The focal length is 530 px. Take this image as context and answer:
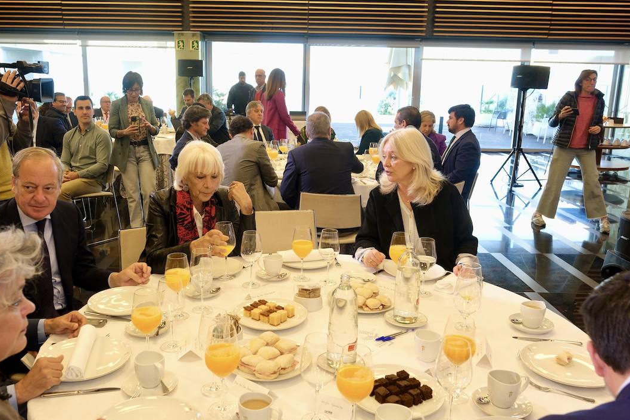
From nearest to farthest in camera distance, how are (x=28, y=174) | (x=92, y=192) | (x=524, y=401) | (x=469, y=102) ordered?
(x=524, y=401), (x=28, y=174), (x=92, y=192), (x=469, y=102)

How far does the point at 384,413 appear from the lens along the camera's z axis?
1266 millimetres

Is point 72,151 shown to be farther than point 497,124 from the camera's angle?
No

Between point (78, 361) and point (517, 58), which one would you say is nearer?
point (78, 361)

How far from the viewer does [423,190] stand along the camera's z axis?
118 inches

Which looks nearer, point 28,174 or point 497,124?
point 28,174

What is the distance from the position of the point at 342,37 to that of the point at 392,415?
1028 centimetres

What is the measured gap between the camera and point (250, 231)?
2.37 meters

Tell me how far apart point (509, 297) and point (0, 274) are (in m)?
1.89

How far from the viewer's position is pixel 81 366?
1.52 m

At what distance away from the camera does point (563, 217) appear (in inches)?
288

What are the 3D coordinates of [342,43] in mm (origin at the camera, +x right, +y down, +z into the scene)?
(555, -3360, 10802)

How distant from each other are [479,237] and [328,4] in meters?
6.20

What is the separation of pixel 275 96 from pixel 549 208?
4.16 m

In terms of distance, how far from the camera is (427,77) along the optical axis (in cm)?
1162

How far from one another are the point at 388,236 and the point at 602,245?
408 cm

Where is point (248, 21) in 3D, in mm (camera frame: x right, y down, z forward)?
(-1311, -3676, 10346)

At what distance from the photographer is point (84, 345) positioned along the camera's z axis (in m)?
1.60

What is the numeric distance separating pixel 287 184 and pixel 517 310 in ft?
9.25

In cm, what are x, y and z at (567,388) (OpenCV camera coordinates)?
(73, 51, 158)

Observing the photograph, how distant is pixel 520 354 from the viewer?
1.73 meters

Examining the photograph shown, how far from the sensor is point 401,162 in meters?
2.99

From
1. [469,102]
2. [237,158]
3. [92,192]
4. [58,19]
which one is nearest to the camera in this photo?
[237,158]
